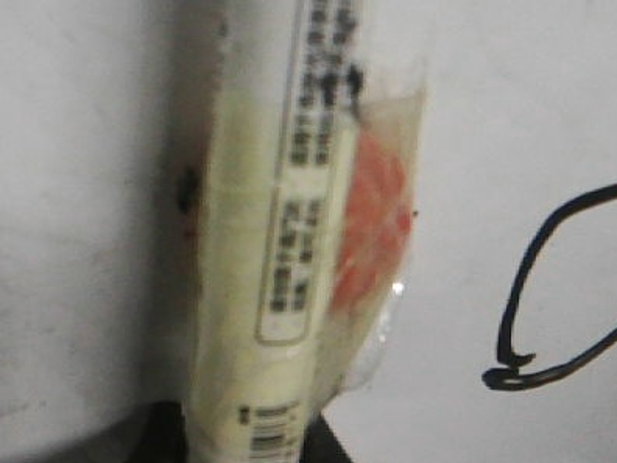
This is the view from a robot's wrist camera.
Work out how much farther the spot at <167, 254> lies from the camera than the spot at <338, 39> does. Round it.
=> 0.03 m
For the log: distance between the spot at <530, 276> and the spot at <483, 401>? Round it.
=> 0.03 m
In terms of distance from the camera, by what margin does the spot at <602, 406> exceed the spot at <552, 69>? Round it.
=> 0.05 m
Please tell me whether the spot at <483, 401> or the spot at <208, 343> is farther from the camera.
=> The spot at <483, 401>
Estimate the distance between the camera and the spot at <530, 276>. Round it.
=> 0.13 m
Can you measure the spot at <602, 406> to the spot at <208, 343>? Round it.
=> 0.10 m
